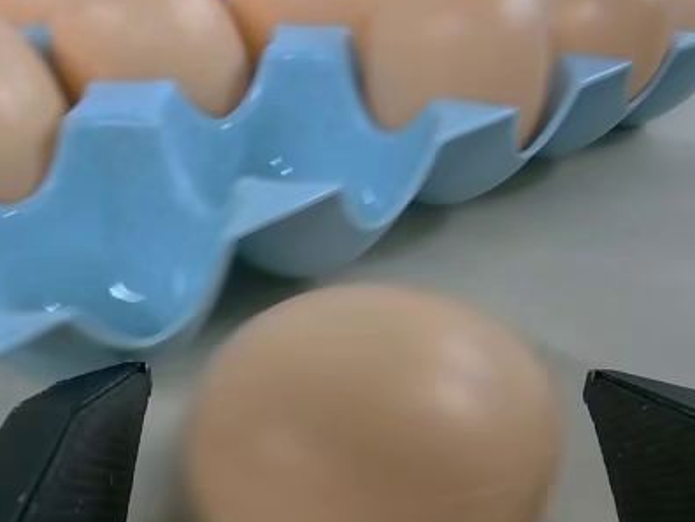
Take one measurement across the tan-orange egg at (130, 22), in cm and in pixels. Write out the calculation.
Actual size ≈ 3.8 cm
Endpoints: (56, 12), (240, 37)
Apparent size = sqrt((240 - 56)^2 + (37 - 12)^2) = 186 px
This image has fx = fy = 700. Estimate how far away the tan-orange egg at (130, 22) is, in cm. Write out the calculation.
Depth = focal length * actual size / apparent size = 700 * 3.8 / 186 = 14.3 cm
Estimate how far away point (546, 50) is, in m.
0.148
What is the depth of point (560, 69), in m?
0.163
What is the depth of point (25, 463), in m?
0.067
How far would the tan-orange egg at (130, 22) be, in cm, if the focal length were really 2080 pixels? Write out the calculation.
Depth = focal length * actual size / apparent size = 2080 * 3.8 / 186 = 42.5 cm
